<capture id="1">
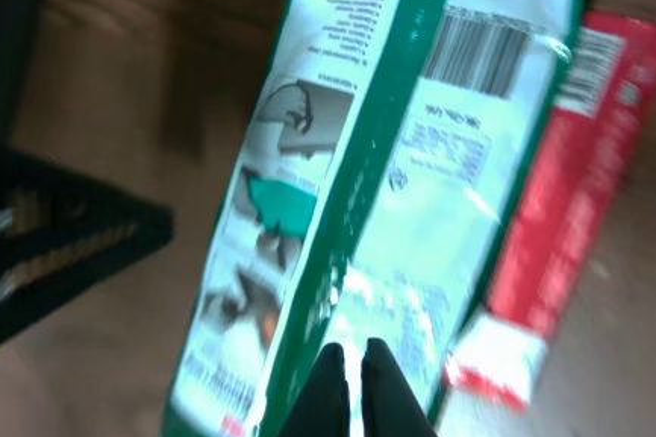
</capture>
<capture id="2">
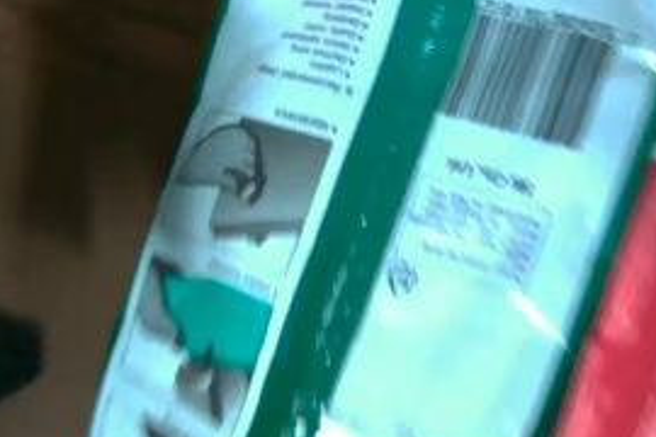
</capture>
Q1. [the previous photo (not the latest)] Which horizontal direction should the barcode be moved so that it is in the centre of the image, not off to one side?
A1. left

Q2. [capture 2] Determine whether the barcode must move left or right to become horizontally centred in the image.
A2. left

